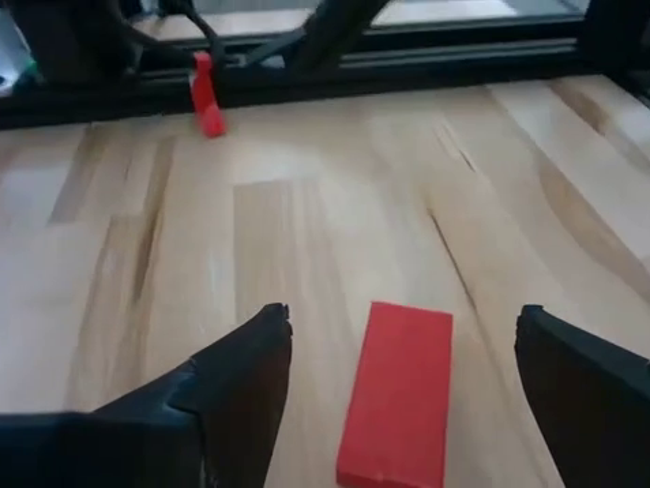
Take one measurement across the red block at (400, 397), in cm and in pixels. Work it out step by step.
Actual size ≈ 2.9 cm
Edges: (353, 394), (447, 400)
Size in pixels = √((447 − 353)² + (400 − 394)²) = 94 px
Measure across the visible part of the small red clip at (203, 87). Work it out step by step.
Actual size ≈ 4.7 cm
Edges: (197, 54), (214, 136)
Size in pixels = √((214 − 197)² + (136 − 54)²) = 84 px
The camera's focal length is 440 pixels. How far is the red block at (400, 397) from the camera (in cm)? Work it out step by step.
Depth = focal length × actual size / size in pixels = 440 × 2.9 / 94 = 13.6 cm
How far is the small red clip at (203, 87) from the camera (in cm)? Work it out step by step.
Depth = focal length × actual size / size in pixels = 440 × 4.7 / 84 = 24.6 cm
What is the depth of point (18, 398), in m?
0.149
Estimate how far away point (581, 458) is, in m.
0.079
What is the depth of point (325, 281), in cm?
18.8
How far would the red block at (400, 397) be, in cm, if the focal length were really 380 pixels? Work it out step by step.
Depth = focal length × actual size / size in pixels = 380 × 2.9 / 94 = 11.7 cm
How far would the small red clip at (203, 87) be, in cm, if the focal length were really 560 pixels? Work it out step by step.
Depth = focal length × actual size / size in pixels = 560 × 4.7 / 84 = 31.3 cm
